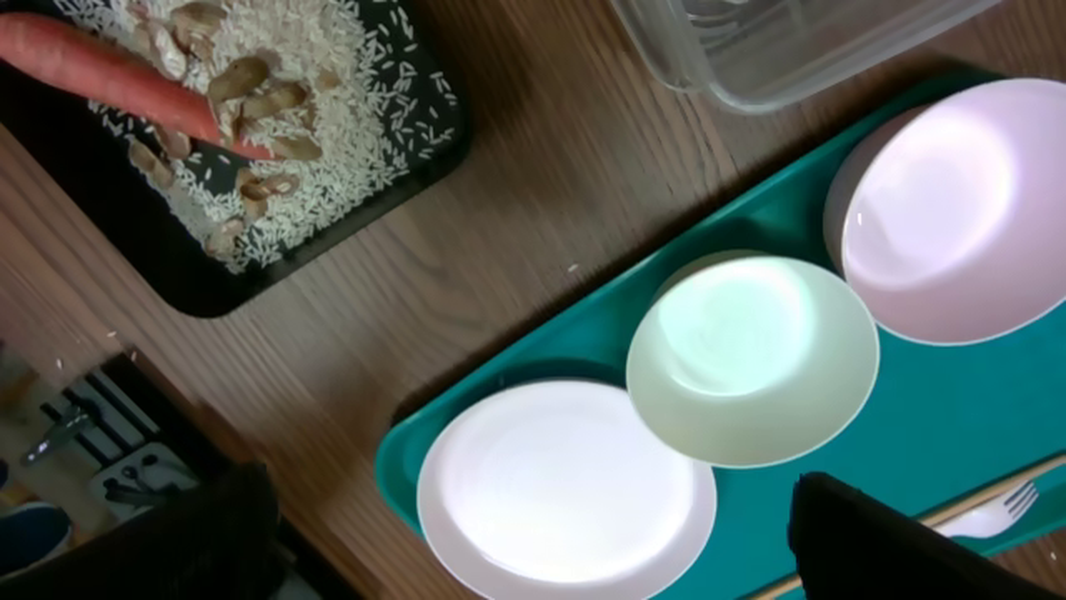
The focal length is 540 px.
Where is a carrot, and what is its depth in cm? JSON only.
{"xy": [87, 67], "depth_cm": 25.1}
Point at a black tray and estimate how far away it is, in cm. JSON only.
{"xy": [50, 119], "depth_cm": 27.2}
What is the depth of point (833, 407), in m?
0.28
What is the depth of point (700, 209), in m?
0.29
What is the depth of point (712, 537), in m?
0.37
